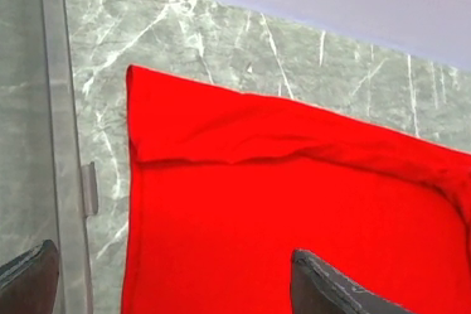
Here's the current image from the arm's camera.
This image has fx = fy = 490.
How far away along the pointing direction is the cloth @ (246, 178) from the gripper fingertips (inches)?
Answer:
9.3
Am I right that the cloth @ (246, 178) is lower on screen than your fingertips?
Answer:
no
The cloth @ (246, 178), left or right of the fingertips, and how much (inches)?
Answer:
2.1 to the right
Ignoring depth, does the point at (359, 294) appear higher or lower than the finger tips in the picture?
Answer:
lower
